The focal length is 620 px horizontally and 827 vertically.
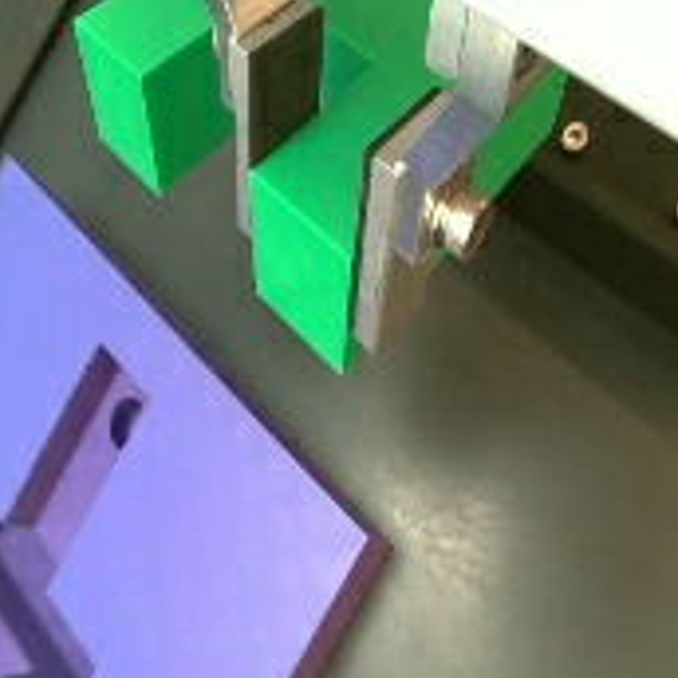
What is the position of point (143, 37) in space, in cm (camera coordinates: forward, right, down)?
(17.2, -5.5, -6.4)

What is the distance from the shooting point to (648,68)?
0.070 metres

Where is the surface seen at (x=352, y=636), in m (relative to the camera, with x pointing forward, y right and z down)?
(0.262, 0.006, 0.096)

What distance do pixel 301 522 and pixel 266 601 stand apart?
0.025 meters

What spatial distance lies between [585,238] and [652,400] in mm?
56

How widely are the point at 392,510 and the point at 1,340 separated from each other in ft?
0.620

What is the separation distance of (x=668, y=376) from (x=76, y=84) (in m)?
0.337

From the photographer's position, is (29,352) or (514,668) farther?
(29,352)

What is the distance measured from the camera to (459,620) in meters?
0.253

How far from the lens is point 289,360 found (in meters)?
0.296

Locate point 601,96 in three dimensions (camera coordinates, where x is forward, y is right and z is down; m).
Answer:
(0.280, 0.113, -0.078)

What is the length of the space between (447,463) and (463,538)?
0.080 ft

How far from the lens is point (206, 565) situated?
0.750 ft

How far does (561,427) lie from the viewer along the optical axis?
259 mm

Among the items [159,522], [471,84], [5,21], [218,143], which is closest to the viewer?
[471,84]

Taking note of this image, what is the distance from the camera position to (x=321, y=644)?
233mm

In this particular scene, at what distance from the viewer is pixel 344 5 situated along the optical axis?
0.186 metres

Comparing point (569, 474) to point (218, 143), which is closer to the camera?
point (218, 143)

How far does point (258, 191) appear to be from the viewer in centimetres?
14.7

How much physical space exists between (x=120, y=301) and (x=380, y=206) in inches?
6.93

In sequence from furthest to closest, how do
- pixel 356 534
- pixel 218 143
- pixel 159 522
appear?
1. pixel 159 522
2. pixel 356 534
3. pixel 218 143

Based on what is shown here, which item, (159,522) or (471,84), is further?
(159,522)

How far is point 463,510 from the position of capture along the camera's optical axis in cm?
26.2
